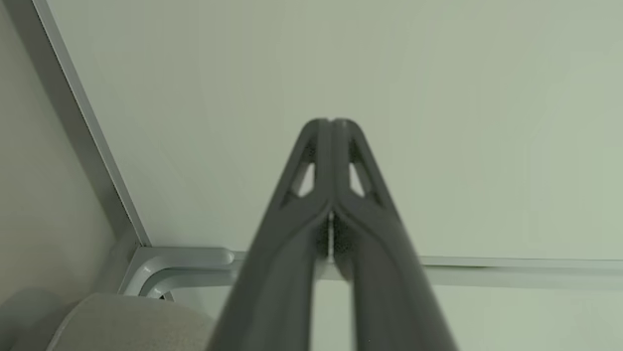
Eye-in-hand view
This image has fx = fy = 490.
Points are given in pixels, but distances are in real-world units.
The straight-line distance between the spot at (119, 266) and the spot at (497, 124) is 29.1 inches.
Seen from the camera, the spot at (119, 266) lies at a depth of 38.2 inches.
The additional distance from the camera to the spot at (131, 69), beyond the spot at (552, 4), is 5.1 inches.
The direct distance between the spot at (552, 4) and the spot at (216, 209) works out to 23.1 inches.
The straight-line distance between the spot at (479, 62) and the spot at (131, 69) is 18.3 inches.
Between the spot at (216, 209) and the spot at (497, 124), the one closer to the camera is the spot at (497, 124).
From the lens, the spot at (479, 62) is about 23.3 inches away.
